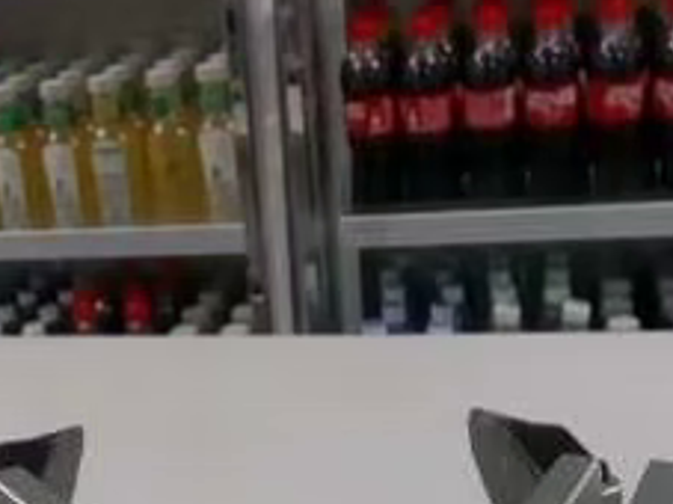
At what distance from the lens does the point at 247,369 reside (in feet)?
2.107

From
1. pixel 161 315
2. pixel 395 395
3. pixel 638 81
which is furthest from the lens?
pixel 161 315

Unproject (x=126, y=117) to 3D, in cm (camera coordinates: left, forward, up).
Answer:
(27.4, 123.4, 17.4)

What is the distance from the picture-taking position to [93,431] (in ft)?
1.877

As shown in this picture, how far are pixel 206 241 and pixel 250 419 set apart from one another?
2.164 feet

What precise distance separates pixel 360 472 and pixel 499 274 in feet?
2.813

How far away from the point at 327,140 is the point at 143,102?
0.852 ft

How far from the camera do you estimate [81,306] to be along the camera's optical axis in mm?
1310

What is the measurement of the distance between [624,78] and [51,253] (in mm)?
735

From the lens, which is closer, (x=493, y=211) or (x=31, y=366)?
(x=31, y=366)

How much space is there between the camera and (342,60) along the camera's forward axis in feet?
3.904

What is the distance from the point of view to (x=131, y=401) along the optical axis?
1.990 ft

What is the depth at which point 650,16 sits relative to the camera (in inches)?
44.71

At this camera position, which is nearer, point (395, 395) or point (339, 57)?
point (395, 395)

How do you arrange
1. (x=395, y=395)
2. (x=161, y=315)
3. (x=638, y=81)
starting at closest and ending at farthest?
1. (x=395, y=395)
2. (x=638, y=81)
3. (x=161, y=315)

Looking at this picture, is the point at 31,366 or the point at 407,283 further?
the point at 407,283

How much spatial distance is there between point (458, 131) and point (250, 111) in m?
0.266

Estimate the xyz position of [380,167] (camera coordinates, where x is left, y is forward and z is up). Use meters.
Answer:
(-0.051, 1.185, 0.103)

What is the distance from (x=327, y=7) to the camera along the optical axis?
1.176 meters

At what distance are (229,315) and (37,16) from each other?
1.890 feet

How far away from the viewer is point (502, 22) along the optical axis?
3.743 ft

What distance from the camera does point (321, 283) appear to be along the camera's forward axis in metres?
1.178

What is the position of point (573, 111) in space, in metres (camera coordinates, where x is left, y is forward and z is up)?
(-0.268, 1.133, 0.162)
